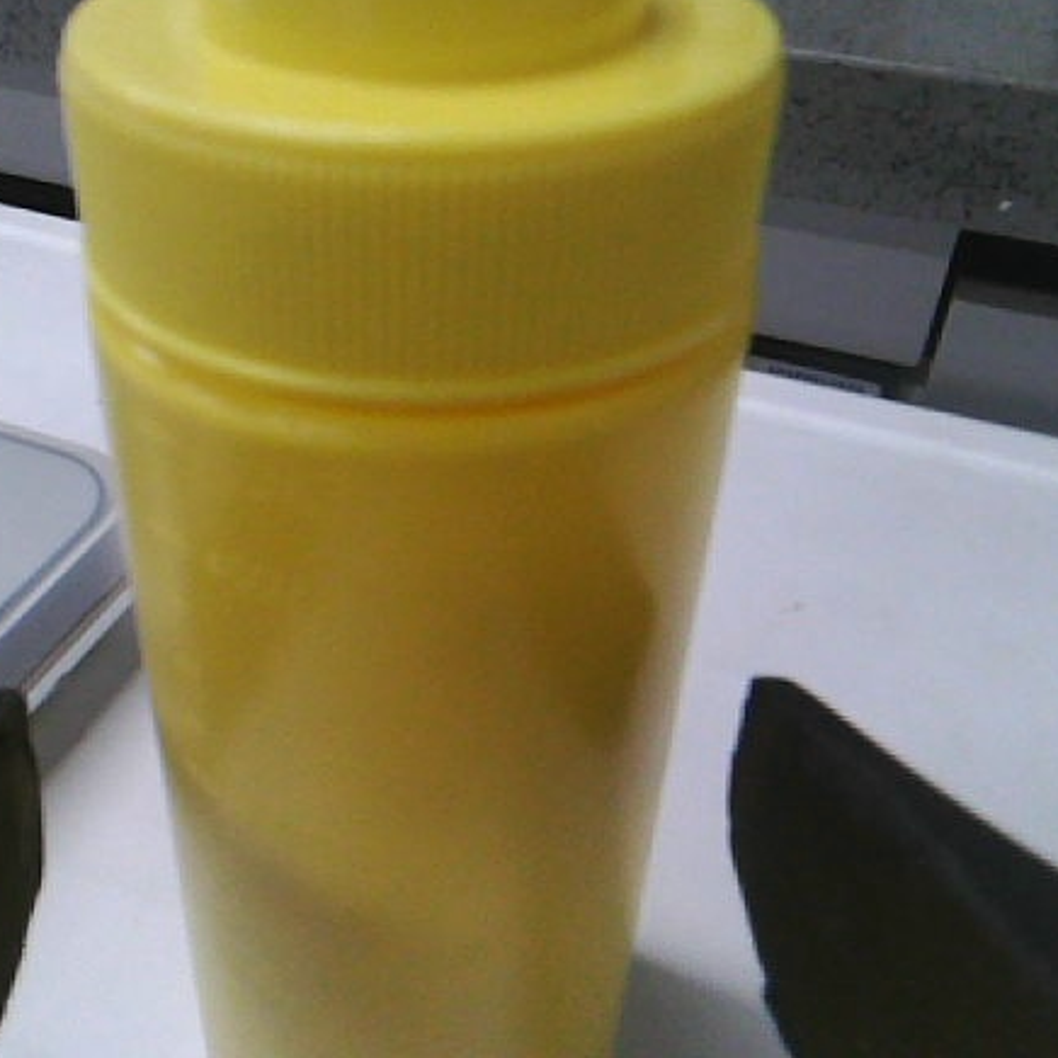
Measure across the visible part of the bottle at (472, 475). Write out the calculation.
Real span ≈ 5.7 cm
Endpoints: (122, 475), (717, 475)
Span in the image = 717 − 122 = 595 px
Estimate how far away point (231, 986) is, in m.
0.145
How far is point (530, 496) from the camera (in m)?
0.097
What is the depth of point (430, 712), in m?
0.108
